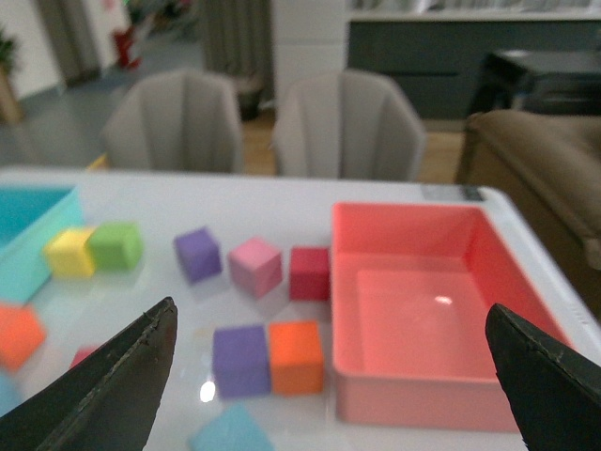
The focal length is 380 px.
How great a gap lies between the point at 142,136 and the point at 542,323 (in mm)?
979

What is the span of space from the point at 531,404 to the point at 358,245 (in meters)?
0.532

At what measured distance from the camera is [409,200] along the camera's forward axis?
2.759 feet

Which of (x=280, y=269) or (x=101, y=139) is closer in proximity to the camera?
(x=280, y=269)

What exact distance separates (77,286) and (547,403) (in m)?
0.622

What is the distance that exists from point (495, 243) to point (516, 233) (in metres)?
0.215

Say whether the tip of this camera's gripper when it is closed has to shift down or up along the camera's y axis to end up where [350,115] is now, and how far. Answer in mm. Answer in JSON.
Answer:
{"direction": "up", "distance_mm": 325}

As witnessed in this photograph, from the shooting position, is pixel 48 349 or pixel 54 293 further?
pixel 54 293

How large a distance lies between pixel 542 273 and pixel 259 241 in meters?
0.461

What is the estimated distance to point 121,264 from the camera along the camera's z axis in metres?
0.587

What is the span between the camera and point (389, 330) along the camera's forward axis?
0.494m

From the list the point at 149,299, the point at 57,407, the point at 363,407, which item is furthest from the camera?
the point at 149,299

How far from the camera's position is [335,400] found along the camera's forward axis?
16.96 inches

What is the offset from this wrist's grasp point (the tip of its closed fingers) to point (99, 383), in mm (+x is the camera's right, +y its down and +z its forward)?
(-45, 6, -32)

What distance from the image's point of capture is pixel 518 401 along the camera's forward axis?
86mm

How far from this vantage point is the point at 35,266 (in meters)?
0.550

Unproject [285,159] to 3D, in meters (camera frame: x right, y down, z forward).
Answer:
(-0.037, -0.177, 0.938)

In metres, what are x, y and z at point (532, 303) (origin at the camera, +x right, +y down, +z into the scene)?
(0.280, 0.089, 0.448)

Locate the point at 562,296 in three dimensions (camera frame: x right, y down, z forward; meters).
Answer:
(0.399, 0.101, 0.564)

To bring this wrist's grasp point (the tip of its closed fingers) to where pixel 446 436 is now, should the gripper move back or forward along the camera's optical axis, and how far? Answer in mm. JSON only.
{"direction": "forward", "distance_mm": 300}

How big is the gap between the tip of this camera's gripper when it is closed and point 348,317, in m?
0.427

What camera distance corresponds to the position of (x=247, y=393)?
16.81 inches

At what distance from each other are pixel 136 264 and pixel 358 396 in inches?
16.18

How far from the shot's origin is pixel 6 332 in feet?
1.409

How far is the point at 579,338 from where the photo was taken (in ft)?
1.639

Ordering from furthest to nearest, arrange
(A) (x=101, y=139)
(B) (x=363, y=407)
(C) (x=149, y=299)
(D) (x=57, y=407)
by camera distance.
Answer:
(A) (x=101, y=139) → (C) (x=149, y=299) → (B) (x=363, y=407) → (D) (x=57, y=407)

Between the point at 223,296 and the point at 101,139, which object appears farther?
the point at 101,139
